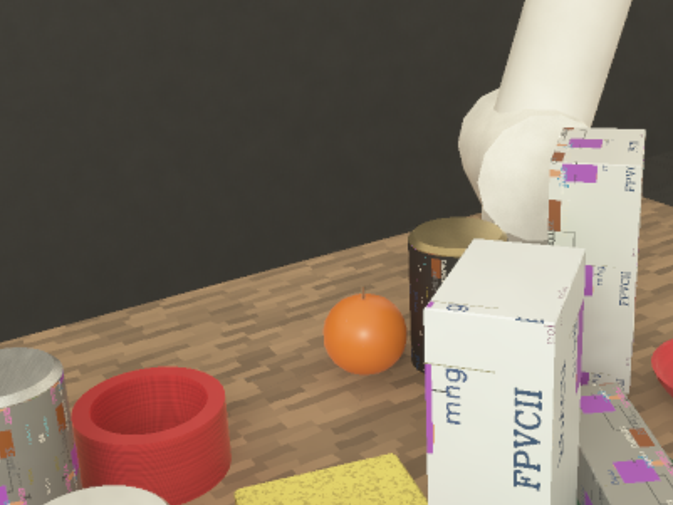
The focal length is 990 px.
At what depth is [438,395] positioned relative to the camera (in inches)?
19.06

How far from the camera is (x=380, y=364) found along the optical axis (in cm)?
74.4

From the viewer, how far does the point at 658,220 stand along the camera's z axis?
104.6 centimetres

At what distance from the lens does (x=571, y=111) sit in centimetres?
80.4

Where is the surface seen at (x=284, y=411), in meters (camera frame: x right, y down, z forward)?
(-0.038, 0.116, 0.723)

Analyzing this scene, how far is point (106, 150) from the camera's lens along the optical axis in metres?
2.886

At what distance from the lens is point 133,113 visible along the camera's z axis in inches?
114.15

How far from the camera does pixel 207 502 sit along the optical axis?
2.054 ft

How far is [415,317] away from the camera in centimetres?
74.5

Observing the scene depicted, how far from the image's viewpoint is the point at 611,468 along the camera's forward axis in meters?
0.569
